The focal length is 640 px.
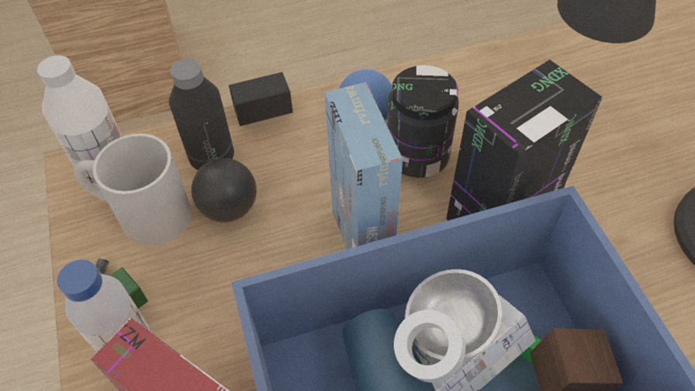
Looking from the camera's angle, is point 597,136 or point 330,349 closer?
point 330,349

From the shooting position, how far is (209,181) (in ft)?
2.08

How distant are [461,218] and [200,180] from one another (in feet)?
0.87

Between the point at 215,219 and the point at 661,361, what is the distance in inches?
16.48

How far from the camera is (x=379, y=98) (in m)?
0.71

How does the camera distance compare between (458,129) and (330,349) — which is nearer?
(330,349)

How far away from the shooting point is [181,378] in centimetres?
40.6

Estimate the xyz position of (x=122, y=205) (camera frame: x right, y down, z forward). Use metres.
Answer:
(-0.214, 0.009, 0.608)

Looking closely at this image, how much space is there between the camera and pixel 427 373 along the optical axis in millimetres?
474

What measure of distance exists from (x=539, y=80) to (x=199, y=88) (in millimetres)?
325

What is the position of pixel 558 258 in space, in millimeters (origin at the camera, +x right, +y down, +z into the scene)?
(197, 59, 600)

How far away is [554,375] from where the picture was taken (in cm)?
51.4

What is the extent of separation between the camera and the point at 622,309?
1.688 ft

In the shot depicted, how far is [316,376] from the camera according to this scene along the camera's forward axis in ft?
1.90

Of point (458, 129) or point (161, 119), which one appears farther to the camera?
point (161, 119)

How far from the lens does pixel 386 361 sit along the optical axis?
0.50 meters

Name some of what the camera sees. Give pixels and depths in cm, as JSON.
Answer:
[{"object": "bottle", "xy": [76, 112], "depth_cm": 61.7}, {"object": "ball", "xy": [223, 190], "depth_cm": 63.2}, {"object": "box", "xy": [521, 140], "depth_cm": 52.3}]

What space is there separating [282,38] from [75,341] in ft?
5.43
